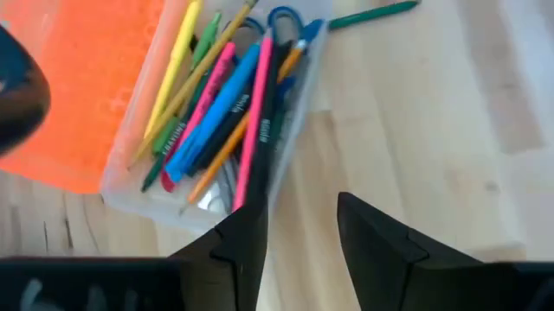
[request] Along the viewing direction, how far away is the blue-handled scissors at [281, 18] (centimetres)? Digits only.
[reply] 25.7
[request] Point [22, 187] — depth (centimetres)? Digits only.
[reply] 25.8
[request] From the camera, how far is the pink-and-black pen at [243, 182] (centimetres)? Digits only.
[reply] 23.0
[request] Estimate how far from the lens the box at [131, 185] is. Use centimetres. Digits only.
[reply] 24.8
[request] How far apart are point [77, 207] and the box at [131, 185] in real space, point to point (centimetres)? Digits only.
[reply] 5.8
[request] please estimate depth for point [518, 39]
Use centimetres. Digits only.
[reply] 25.6
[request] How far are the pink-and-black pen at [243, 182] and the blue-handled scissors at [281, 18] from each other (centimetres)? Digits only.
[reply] 15.5
